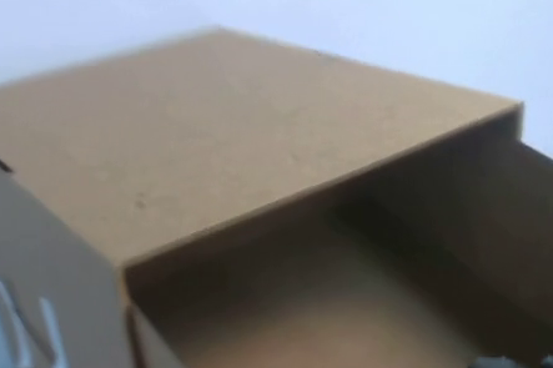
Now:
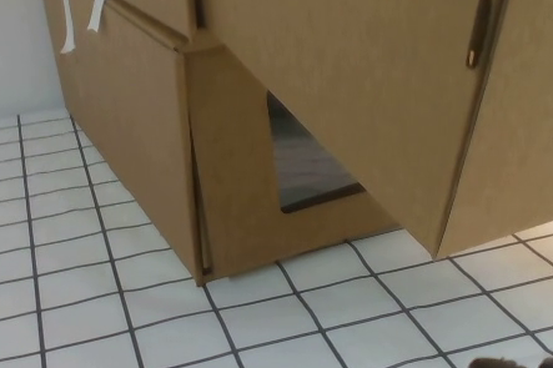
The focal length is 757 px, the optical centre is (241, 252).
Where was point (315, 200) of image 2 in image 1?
out of view
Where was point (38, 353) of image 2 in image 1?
out of view
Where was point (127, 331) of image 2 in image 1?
out of view
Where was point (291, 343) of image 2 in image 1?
out of view
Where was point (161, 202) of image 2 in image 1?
out of view
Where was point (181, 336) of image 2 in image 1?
out of view
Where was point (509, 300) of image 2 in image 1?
out of view
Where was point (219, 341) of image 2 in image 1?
out of view
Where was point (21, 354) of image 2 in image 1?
out of view
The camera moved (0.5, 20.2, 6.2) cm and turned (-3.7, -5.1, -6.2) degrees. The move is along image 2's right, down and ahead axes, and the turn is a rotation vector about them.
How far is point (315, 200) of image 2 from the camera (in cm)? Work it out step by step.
Match in image 1: out of view, so can't triangulate
Depth by eye ≈ 45.8 cm
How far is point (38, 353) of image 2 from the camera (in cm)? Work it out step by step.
Match in image 1: out of view, so can't triangulate
Depth by eye ≈ 41.6 cm
